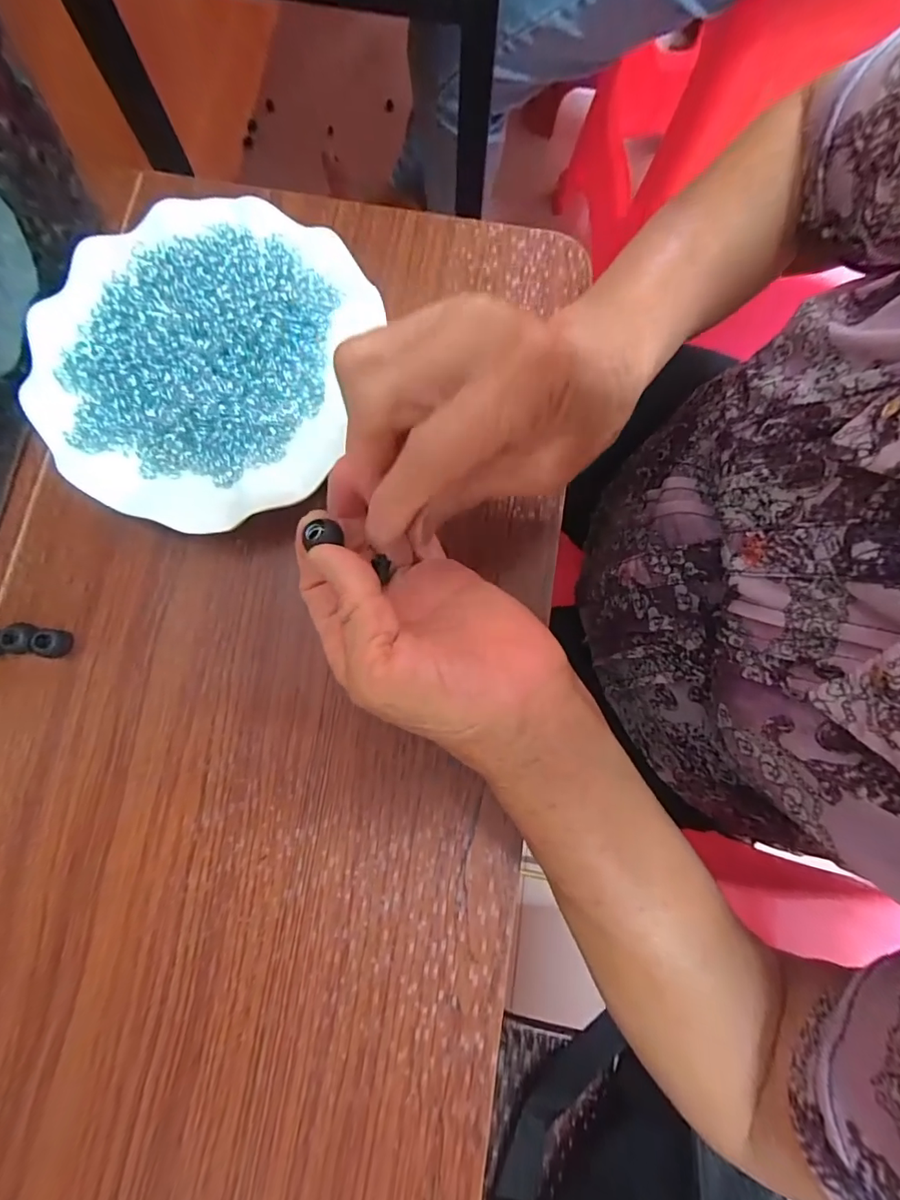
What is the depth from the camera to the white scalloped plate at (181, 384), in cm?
26.3
